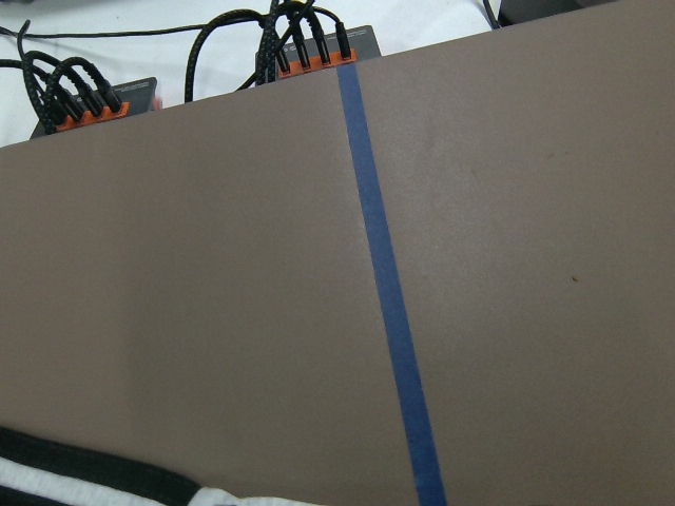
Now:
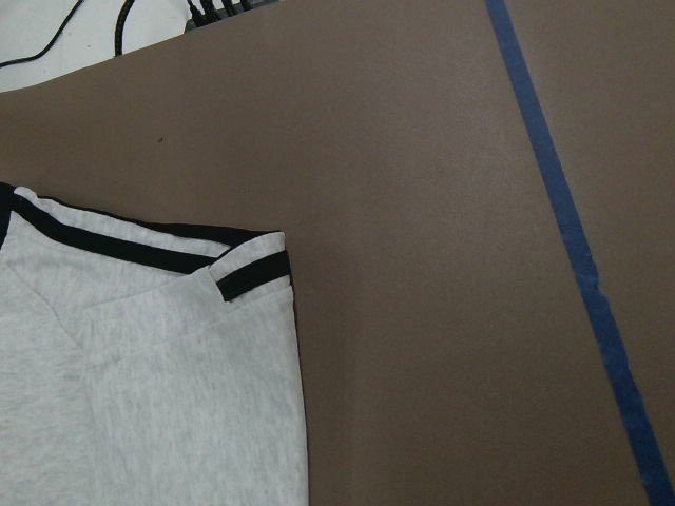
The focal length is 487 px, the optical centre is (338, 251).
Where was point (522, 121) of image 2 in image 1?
[382, 308]
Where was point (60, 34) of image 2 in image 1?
out of view
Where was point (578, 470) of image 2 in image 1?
out of view
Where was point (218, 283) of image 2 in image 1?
out of view
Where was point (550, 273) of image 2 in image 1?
out of view
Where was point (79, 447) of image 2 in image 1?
out of view
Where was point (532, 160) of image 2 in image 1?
[389, 363]
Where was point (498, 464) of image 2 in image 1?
out of view
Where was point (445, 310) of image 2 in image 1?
out of view
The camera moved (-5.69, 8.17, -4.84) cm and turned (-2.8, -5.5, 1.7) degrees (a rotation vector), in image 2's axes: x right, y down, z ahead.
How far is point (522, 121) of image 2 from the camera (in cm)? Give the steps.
Match in image 1: (382, 308)
Lens distortion: small
Corrected for the turn = (382, 308) rotated by (2.8, 5.5, -1.7) degrees = (431, 283)
Disparity in y = 283 − 121 = 162 px
Pixels from centre = 283 − 251 = 32 px
Depth = (focal length × move down − pixels from centre × move ahead) ÷ disparity = (487 × 8.17 − 32 × (-4.84)) ÷ 162 = (3978.79 − (-154.88)) ÷ 162 = 4133.67 ÷ 162 = 25.5 cm
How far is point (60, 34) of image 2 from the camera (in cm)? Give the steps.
Match in image 1: out of view, so can't triangulate
Depth ≈ 52.7 cm
